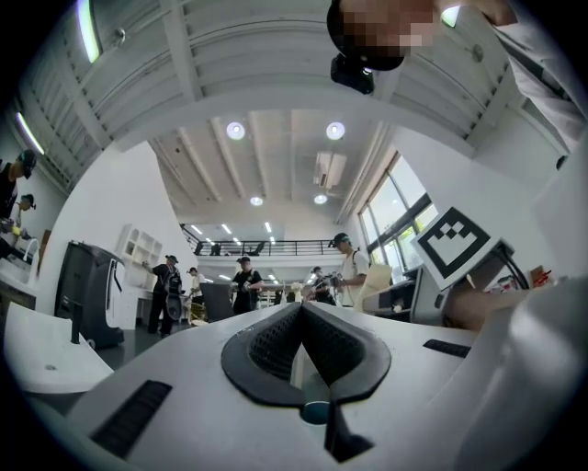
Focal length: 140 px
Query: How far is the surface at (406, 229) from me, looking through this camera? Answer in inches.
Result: 131 inches.
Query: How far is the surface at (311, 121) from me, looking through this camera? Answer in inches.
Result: 146 inches.
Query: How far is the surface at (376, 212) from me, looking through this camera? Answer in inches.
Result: 188 inches.
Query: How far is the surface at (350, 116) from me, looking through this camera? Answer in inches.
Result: 134 inches.
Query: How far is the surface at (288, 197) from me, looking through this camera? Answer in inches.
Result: 274 inches.
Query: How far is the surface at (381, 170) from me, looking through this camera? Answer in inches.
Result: 154 inches.
